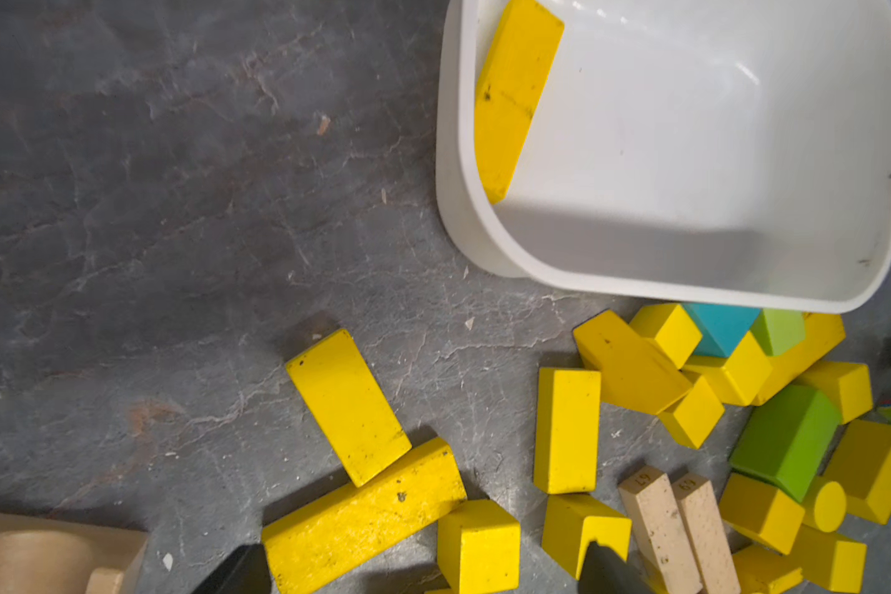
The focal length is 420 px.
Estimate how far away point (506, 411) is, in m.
0.223
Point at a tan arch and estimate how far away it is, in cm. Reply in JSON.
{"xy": [15, 578], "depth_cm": 14.9}
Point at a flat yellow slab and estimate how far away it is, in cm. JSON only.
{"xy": [347, 406], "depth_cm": 18.5}
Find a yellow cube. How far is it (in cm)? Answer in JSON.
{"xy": [478, 546], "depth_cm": 19.0}
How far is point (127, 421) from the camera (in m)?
0.170
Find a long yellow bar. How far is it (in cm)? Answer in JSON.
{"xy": [365, 518], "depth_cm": 18.9}
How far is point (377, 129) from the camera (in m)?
0.198
